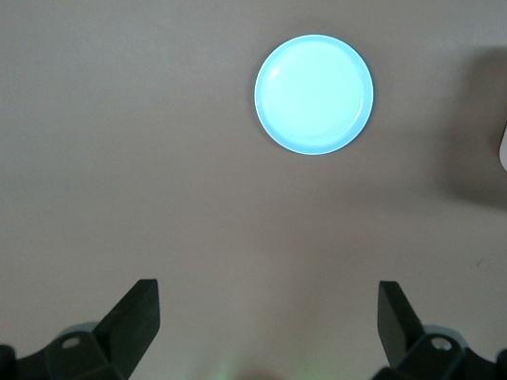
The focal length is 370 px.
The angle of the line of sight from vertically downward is 17 deg.
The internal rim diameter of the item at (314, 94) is 168 mm.
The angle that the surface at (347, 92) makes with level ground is 4 deg.
